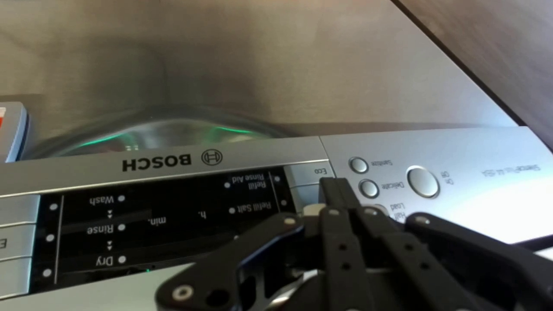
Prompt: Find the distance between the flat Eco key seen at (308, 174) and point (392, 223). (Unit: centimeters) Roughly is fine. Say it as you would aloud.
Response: seven centimetres

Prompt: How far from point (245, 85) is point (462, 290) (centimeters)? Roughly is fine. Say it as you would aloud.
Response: twenty centimetres

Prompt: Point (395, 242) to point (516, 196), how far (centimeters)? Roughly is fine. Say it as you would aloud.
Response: seventeen centimetres

